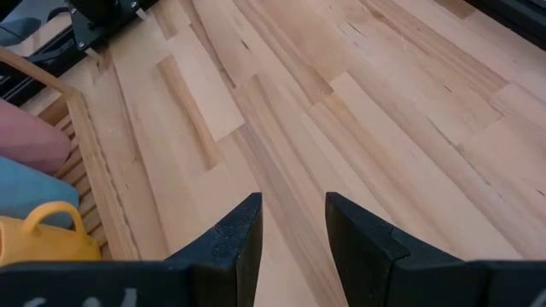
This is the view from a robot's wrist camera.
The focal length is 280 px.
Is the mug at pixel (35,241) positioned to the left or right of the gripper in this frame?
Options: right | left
left
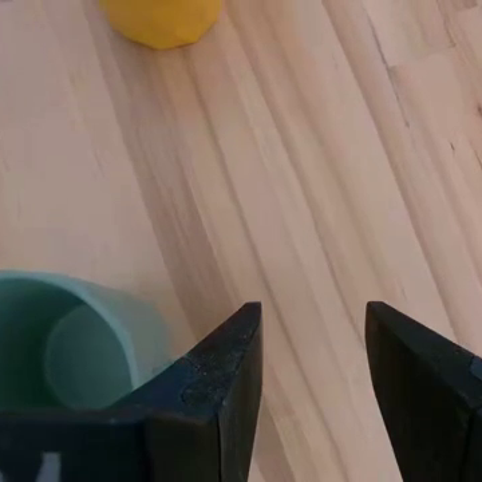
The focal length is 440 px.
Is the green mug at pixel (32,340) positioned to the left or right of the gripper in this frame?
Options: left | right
left
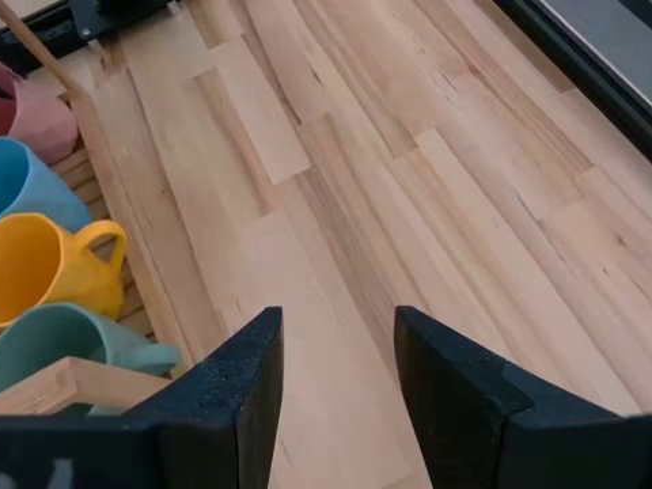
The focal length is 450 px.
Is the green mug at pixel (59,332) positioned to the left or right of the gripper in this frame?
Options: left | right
left
